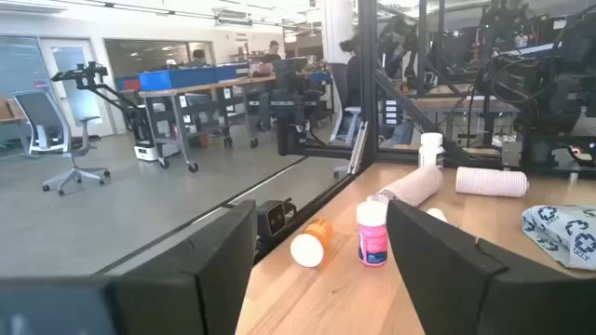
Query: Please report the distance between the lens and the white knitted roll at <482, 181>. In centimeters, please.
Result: 53.7 centimeters.
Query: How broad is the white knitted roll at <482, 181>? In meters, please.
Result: 0.045 meters.
